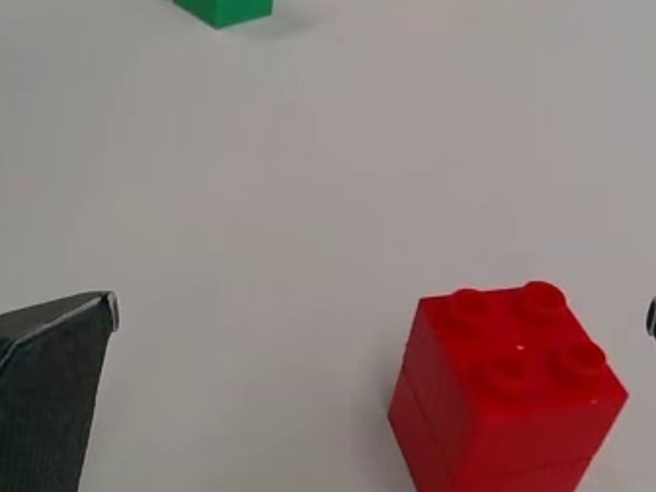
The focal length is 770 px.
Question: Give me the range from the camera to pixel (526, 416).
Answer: 136mm.

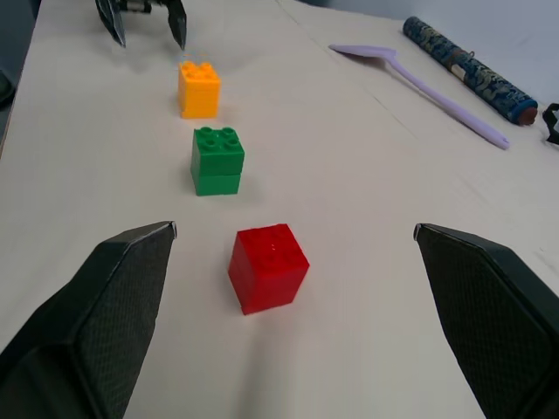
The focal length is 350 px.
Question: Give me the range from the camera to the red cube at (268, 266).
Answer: 175mm.

